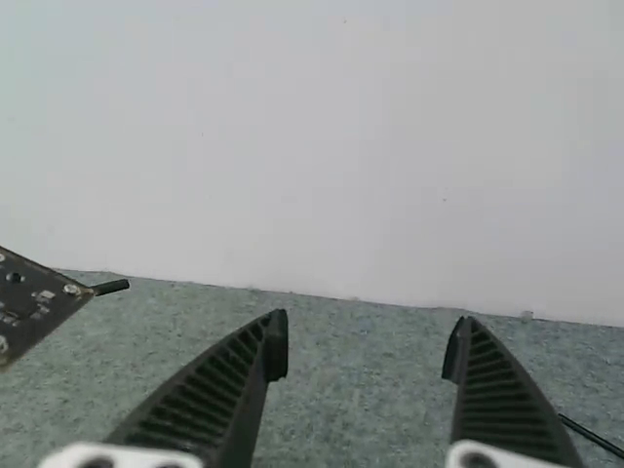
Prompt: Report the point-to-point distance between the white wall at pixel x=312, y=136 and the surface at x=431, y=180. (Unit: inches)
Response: 5.2

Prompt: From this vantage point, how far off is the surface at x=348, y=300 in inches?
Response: 20.3

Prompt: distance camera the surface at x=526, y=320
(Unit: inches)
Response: 19.5

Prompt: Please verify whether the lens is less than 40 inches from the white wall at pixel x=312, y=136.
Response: yes

